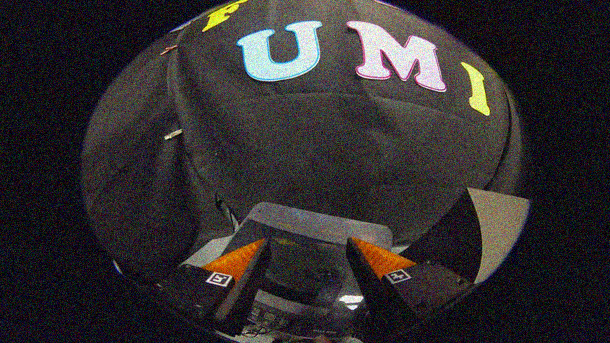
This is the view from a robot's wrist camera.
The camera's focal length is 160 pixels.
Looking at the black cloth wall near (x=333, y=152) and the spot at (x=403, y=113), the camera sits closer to the spot at (x=403, y=113).
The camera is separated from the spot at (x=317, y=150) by 0.599 m.
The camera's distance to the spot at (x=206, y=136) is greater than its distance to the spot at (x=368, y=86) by 0.253 m.
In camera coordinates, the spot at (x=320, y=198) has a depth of 0.771 m.
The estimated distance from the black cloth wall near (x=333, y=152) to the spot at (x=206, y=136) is 0.637 m.
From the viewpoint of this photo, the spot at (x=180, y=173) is 0.683 m away.
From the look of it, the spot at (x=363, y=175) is 0.623 m from the camera.
